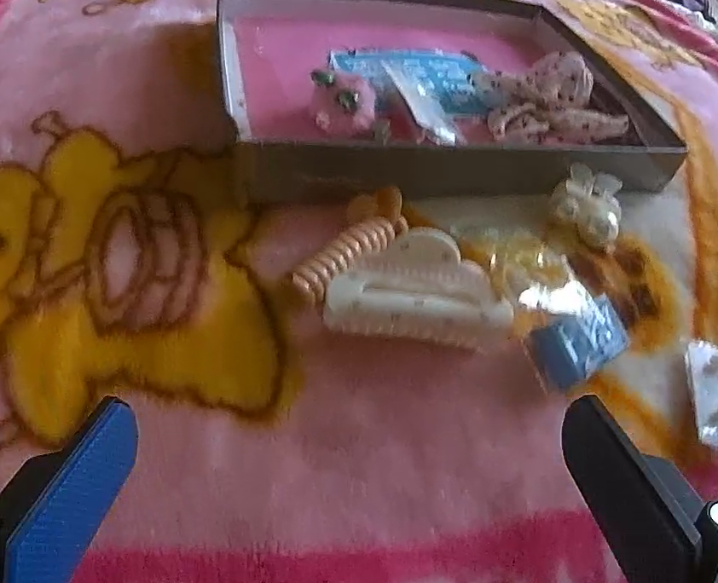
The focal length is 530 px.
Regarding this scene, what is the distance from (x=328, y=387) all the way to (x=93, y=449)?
12.1cm

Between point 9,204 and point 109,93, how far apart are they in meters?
0.106

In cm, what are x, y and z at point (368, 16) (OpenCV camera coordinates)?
(0.9, -22.9, 39.8)

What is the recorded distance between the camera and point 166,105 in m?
0.289

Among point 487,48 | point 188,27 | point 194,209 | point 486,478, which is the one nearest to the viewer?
point 486,478

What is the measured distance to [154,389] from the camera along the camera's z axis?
0.614 feet

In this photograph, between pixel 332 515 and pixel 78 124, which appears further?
pixel 78 124

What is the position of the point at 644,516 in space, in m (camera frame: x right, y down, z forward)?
(0.049, 0.039, 0.075)

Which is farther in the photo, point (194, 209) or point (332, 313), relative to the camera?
point (194, 209)

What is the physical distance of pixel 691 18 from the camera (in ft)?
3.531

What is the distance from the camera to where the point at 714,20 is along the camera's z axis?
3.666ft

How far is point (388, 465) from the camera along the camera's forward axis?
19.1cm

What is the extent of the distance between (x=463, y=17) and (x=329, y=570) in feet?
1.441

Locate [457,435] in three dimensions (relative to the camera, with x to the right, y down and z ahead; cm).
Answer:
(3.9, 5.8, 20.2)

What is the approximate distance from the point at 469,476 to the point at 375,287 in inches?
3.30

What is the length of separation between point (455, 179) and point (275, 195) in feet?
0.307

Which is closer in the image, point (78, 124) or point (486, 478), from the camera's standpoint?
point (486, 478)

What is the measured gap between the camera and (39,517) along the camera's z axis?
0.067 m

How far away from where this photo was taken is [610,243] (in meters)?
0.272

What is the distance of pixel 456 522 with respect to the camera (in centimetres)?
18.3

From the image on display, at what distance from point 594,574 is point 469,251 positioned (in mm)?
162

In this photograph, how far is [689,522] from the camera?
0.219ft

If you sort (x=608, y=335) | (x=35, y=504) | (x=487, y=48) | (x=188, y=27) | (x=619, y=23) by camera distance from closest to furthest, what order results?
(x=35, y=504) < (x=608, y=335) < (x=188, y=27) < (x=487, y=48) < (x=619, y=23)
